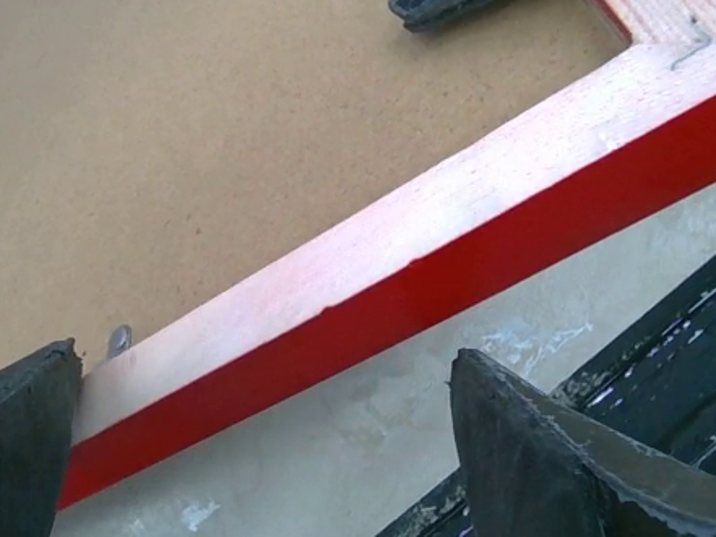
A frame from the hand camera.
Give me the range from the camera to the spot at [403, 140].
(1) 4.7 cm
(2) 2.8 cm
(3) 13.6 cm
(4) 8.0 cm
3

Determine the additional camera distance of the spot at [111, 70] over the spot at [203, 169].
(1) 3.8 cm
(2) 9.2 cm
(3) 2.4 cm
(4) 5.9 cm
4

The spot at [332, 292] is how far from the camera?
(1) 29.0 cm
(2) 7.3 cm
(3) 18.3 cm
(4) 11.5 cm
4

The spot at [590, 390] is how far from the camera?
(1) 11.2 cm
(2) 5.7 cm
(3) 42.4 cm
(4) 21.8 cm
3

